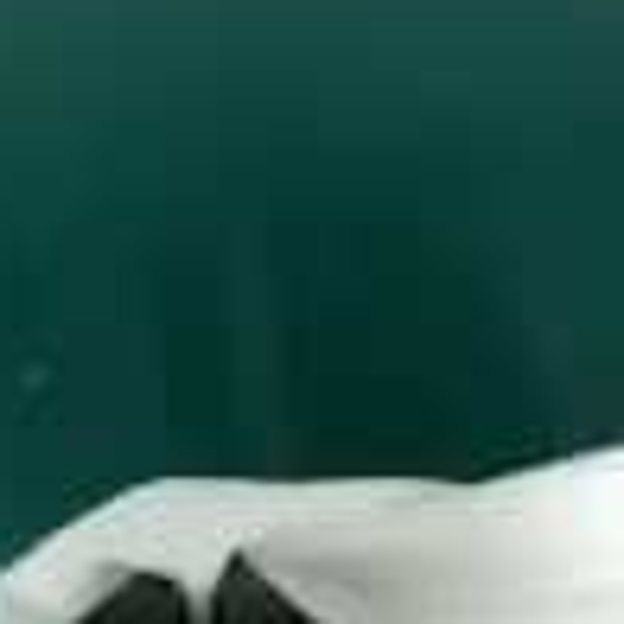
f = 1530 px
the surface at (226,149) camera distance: 59.5cm.
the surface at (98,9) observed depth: 60.4cm.
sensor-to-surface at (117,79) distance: 60.2cm.
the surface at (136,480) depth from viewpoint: 52.8cm.
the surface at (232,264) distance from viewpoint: 57.3cm.
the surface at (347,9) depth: 62.2cm.
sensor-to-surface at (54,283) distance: 55.8cm.
